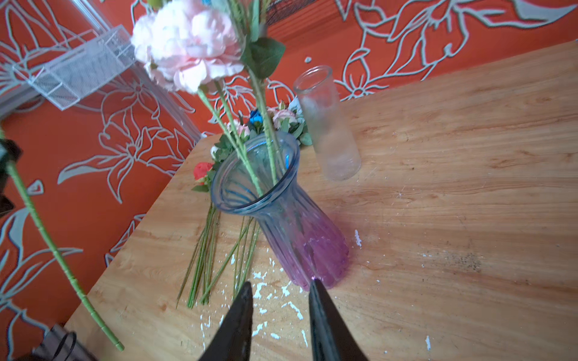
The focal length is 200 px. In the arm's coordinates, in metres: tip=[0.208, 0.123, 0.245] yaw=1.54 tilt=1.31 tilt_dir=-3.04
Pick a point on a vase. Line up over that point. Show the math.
Vase: pixel (306, 238)
Spot straight below the gripper: (369, 355)
Offset right in the picture ≈ -0.025 m
Offset up in the picture ≈ 0.092 m
Picture right, in the arm's axes = (cos(yaw), sin(yaw)) = (cos(1.54), sin(1.54)) = (0.031, 1.000)
Picture up, in the arm's axes = (-sin(yaw), cos(yaw)) = (-1.000, 0.031)
Move = offset right × picture right + offset up × picture up = -0.025 × (0.031, 1.000) + 0.092 × (-1.000, 0.031) = (-0.093, -0.022) m
Goal = tip + move = (0.208, 0.123) + (-0.093, -0.022) = (0.115, 0.101) m
Length of the move = √((-0.093)² + (-0.022)²) = 0.096 m
Lined up before the move (within 0.02 m)? 0.096 ≥ 0.02, so no
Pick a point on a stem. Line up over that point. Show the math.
Stem: pixel (241, 154)
Spot straight below the gripper: (369, 355)
Offset right in the picture ≈ -0.058 m
Offset up in the picture ≈ 0.148 m
Picture right, in the arm's axes = (cos(yaw), sin(yaw)) = (cos(1.54), sin(1.54)) = (0.031, 1.000)
Picture up, in the arm's axes = (-sin(yaw), cos(yaw)) = (-1.000, 0.031)
Move = offset right × picture right + offset up × picture up = -0.058 × (0.031, 1.000) + 0.148 × (-1.000, 0.031) = (-0.150, -0.053) m
Goal = tip + move = (0.208, 0.123) + (-0.150, -0.053) = (0.058, 0.070) m
Length of the move = √((-0.150)² + (-0.053)²) = 0.159 m
Lined up before the move (within 0.02 m)? 0.159 ≥ 0.02, so no
